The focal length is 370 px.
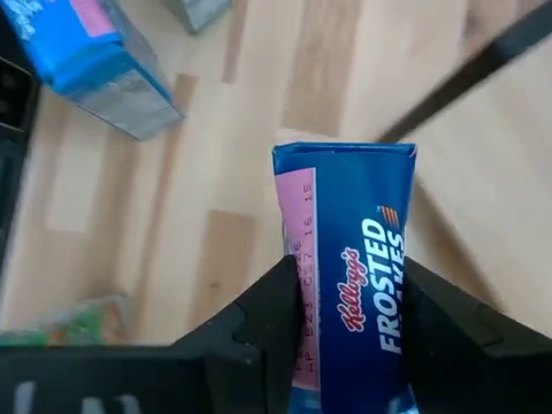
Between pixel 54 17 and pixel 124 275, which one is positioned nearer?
pixel 54 17

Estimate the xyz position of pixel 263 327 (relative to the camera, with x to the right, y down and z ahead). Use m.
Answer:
(-0.002, 0.021, 0.065)

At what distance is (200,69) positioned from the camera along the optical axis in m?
0.299

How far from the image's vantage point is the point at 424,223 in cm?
29.3

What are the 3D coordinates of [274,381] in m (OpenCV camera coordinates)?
(0.000, 0.033, 0.071)

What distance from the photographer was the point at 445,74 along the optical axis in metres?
0.296

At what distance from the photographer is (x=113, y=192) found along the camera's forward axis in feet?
0.975

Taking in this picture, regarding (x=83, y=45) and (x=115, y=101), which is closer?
(x=83, y=45)

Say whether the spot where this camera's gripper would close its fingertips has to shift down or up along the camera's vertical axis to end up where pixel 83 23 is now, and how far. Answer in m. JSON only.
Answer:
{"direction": "up", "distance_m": 0.100}

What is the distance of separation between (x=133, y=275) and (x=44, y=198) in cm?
9.0

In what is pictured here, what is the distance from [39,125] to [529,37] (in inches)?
14.80

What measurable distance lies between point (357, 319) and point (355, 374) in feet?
0.043

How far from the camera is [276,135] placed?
0.974 feet

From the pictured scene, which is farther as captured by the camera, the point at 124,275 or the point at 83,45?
the point at 124,275

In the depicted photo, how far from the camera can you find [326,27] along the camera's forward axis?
299mm

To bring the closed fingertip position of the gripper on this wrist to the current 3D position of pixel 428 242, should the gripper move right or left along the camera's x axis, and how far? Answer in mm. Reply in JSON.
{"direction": "right", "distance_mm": 104}

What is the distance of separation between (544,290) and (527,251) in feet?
0.097

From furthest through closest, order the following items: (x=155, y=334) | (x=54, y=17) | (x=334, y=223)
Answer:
(x=155, y=334)
(x=54, y=17)
(x=334, y=223)

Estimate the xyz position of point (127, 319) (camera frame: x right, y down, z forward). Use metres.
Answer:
(-0.111, 0.084, 0.288)

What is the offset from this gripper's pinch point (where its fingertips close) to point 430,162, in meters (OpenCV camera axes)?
(0.085, -0.049, 0.135)

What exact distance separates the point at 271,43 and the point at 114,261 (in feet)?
0.692

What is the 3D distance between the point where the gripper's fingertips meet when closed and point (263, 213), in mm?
190

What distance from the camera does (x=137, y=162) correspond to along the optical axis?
0.298 m

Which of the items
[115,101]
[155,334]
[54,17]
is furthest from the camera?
[155,334]

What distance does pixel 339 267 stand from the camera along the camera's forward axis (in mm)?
88

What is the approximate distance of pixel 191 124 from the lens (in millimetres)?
298

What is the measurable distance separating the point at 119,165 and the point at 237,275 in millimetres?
125
